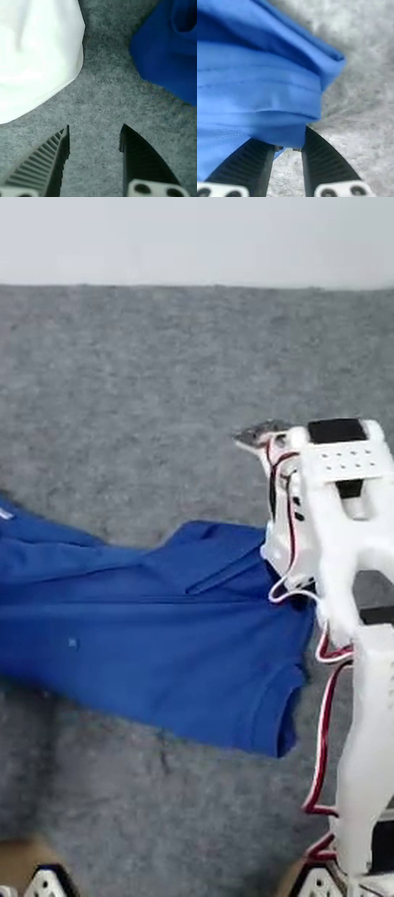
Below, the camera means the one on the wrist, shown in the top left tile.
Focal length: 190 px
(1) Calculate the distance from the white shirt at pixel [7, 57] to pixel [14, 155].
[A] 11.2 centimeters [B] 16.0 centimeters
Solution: [A]
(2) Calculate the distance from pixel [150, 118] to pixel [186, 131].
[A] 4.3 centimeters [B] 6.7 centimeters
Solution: [A]
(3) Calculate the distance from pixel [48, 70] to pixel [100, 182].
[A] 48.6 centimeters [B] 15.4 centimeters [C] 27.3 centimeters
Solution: [B]
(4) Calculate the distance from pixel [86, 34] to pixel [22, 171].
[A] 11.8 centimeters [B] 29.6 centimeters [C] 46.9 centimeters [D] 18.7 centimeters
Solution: [A]
